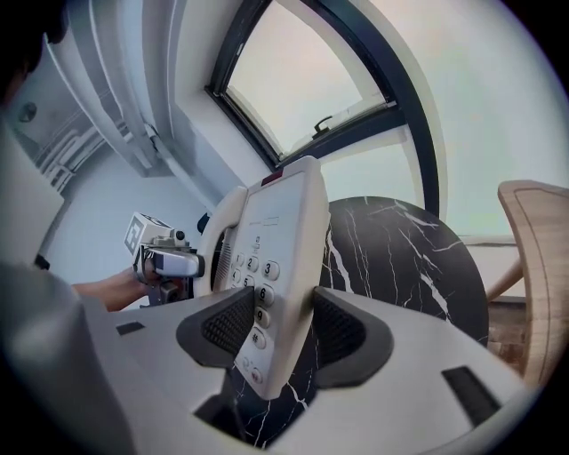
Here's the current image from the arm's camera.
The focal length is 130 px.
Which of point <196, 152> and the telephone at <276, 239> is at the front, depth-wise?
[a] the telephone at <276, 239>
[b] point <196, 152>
[a] the telephone at <276, 239>

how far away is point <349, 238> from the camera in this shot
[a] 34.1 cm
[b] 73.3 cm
[a] 34.1 cm

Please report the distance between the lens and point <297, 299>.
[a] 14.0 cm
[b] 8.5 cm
[b] 8.5 cm

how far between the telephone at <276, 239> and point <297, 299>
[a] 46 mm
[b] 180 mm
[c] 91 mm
[a] 46 mm

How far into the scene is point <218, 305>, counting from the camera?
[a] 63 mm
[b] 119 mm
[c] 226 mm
[a] 63 mm

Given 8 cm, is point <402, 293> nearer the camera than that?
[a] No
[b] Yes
[a] No

